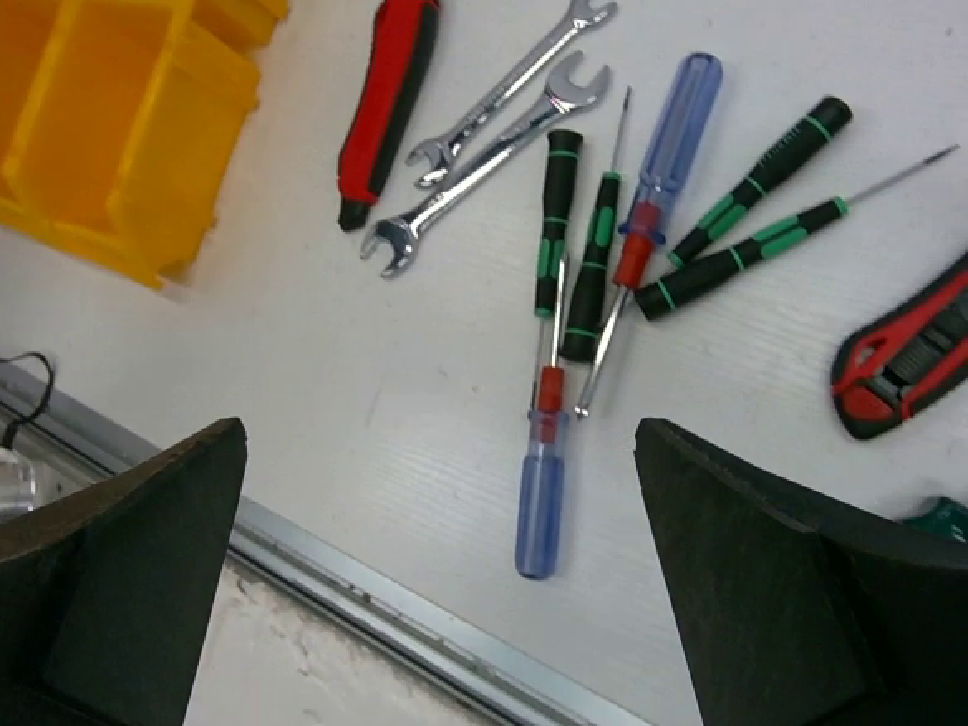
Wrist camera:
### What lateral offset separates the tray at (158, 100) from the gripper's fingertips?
169 millimeters left

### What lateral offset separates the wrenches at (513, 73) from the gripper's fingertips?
43 millimeters right

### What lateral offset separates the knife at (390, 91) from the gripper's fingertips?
28 millimeters left

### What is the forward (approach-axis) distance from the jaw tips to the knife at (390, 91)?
About 282 millimeters

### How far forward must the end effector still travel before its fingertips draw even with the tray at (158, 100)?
About 286 millimeters

